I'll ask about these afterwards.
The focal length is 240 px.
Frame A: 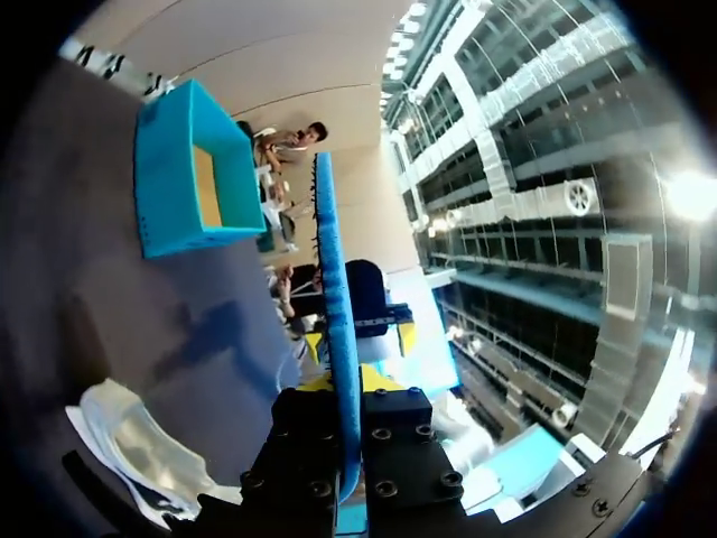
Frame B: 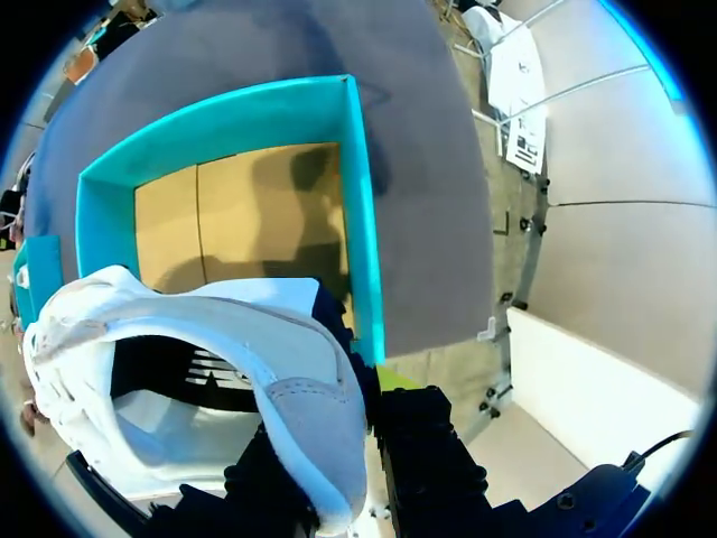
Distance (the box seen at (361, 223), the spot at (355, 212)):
0.029 m
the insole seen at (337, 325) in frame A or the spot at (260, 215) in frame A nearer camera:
the insole seen at (337, 325) in frame A
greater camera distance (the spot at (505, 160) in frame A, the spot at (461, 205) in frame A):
the spot at (461, 205) in frame A
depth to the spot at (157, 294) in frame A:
0.303 m
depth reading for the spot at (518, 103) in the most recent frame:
0.918 m
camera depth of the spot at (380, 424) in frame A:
0.067 m
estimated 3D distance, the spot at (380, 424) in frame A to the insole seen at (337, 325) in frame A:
0.036 m
